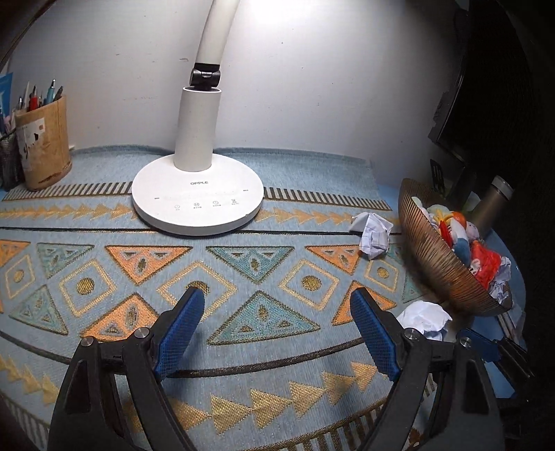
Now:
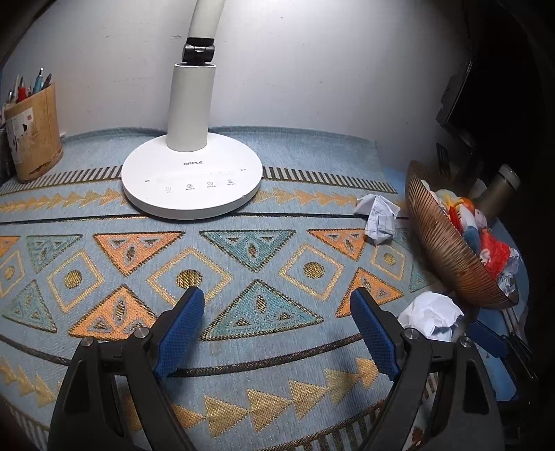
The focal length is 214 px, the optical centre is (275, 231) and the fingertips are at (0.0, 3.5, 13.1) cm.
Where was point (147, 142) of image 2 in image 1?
[155, 161]
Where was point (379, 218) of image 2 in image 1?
[372, 235]
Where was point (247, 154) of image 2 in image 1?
[249, 175]
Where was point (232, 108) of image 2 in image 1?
[235, 130]
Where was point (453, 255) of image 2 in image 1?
[443, 266]
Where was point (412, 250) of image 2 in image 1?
[406, 264]
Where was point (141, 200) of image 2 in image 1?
[151, 215]
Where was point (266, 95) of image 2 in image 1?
[267, 118]
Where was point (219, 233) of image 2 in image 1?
[224, 248]
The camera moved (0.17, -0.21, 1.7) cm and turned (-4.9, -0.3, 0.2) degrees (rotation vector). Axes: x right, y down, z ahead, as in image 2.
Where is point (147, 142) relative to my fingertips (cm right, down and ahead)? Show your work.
Match in image 1: (155, 161)
Lens distortion: too large to triangulate
Estimated depth ~ 21.4 cm
Right of the camera ~ -15.8 cm
Down from the camera ~ -11.1 cm
Offset = (right, down, depth) - fingertips = (-15.8, -11.1, 21.4) - (0.0, 3.5, 13.1) = (-15.8, -14.6, 8.3) cm
Would closing now pinch that exact spot? no
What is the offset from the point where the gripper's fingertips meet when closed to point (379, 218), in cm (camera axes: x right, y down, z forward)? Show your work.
Match in image 1: (372, 235)
Lens distortion: small
With the camera's turn undone = (372, 235) rotated by (4.9, 0.3, -0.2) degrees = (374, 216)
Disparity in x = 374 - 379 = -5 px, too small to triangulate
Estimated depth ~ 21.2 cm
Right of the camera ~ 11.3 cm
Down from the camera ~ -1.4 cm
Offset = (right, down, depth) - fingertips = (11.3, -1.4, 21.2) - (0.0, 3.5, 13.1) = (11.3, -4.9, 8.1) cm
Would closing now pinch that exact spot? no
